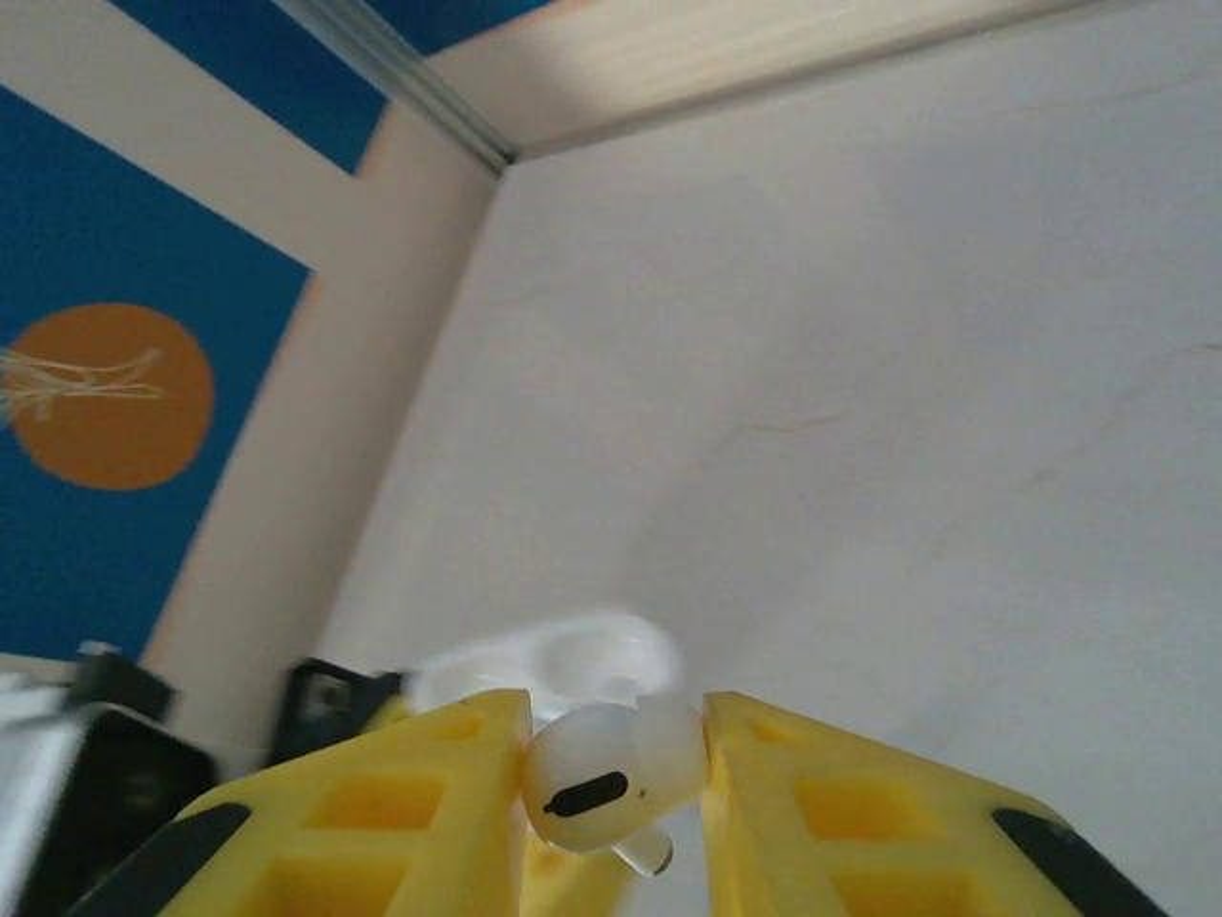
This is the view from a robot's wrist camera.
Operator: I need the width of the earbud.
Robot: 20 mm
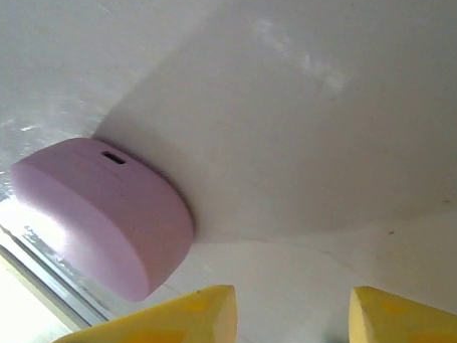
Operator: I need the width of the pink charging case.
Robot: 53 mm
